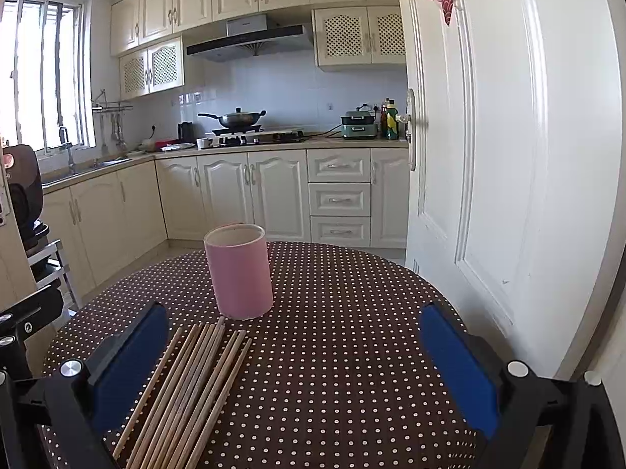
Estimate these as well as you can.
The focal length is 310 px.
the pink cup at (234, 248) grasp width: 3 in
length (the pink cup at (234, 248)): 5 in
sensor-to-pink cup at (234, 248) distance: 14 in
